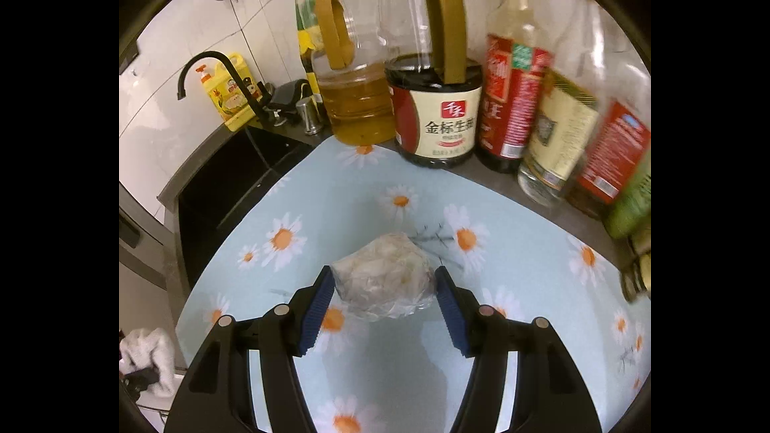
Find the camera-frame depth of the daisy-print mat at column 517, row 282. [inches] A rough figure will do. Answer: Approx. 6 inches.
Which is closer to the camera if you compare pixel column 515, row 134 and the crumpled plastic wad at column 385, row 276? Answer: The crumpled plastic wad at column 385, row 276.
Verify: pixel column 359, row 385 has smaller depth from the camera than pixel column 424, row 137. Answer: Yes.
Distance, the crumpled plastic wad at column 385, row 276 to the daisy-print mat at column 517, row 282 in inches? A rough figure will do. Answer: Approx. 5 inches.
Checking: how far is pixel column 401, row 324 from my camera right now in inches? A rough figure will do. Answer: Approx. 6 inches.
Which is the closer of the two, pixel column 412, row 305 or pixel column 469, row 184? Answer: Pixel column 412, row 305.
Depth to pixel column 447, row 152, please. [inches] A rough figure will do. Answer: Approx. 8 inches.
